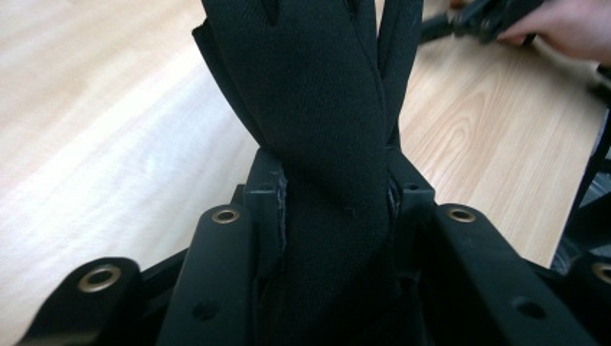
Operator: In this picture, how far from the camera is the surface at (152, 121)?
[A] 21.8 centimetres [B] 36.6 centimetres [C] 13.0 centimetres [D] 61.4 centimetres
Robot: A
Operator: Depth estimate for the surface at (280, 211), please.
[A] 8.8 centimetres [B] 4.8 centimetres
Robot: A
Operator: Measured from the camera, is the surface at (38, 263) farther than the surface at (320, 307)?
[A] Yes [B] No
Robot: A
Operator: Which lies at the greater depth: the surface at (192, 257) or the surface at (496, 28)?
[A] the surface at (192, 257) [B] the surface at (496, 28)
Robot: B
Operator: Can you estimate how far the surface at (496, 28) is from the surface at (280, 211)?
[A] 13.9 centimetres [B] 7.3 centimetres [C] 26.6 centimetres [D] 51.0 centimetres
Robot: C
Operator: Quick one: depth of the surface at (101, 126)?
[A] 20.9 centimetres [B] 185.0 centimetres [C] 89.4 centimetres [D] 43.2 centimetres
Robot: A
